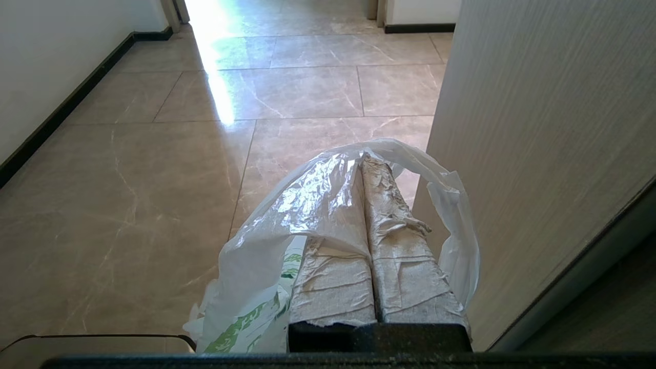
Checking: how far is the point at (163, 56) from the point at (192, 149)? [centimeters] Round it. 83 centimeters
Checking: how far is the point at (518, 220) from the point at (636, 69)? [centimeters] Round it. 9 centimeters
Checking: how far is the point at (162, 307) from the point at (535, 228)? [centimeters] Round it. 81 centimeters
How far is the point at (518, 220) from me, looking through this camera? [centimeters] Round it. 17 centimeters
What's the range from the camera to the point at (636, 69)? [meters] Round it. 0.10 meters
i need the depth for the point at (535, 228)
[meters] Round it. 0.15 meters
